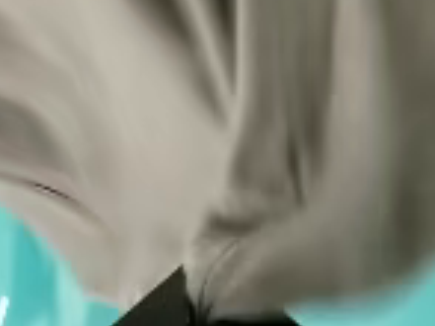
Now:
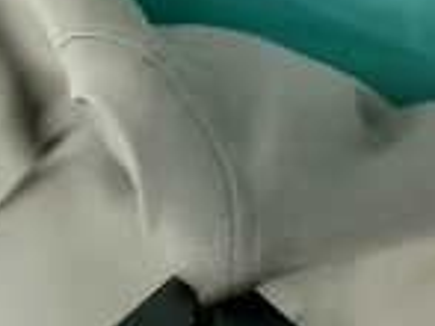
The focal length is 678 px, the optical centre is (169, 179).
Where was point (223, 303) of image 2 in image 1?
on the gripper
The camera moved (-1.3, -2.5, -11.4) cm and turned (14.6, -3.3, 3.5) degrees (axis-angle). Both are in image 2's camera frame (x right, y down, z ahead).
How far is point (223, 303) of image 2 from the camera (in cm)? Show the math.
In image 1: it moves with the camera, so can't triangulate
Estimated depth ≈ 14.0 cm
